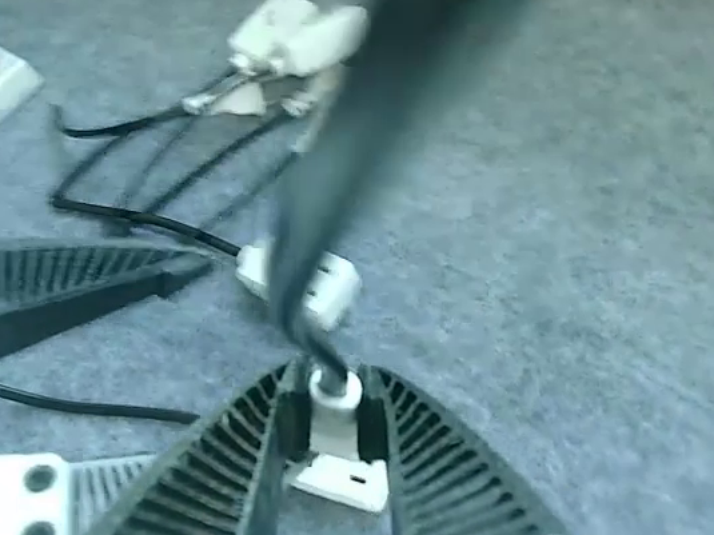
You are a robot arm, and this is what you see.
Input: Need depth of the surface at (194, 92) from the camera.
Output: 0.345 m.
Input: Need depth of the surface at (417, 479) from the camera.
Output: 0.092 m.
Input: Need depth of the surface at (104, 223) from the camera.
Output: 0.315 m.
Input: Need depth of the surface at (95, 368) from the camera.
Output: 0.281 m.
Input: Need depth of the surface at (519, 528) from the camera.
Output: 0.082 m.
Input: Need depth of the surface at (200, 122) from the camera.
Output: 0.333 m.
